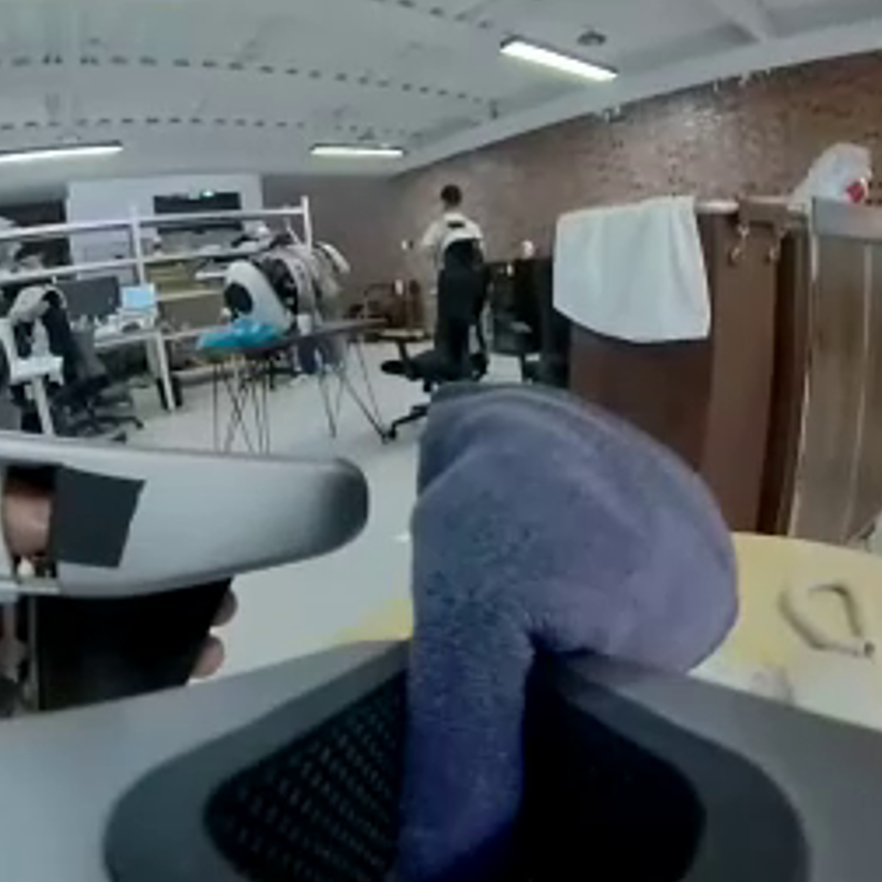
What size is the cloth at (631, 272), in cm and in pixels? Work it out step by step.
Real size ~ 23.7 cm
Edge pixels: (631, 204), (631, 341)
Size in pixels = 341 - 204 = 137 px
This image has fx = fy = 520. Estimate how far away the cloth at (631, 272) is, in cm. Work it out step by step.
Distance from the camera = focal length * real size / size in pixels = 520 * 23.7 / 137 = 90.0 cm
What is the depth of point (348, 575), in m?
1.736
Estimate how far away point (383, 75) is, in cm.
438.2
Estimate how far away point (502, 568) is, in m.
0.093
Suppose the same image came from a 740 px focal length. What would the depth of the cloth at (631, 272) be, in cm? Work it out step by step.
Distance from the camera = focal length * real size / size in pixels = 740 * 23.7 / 137 = 128.0 cm
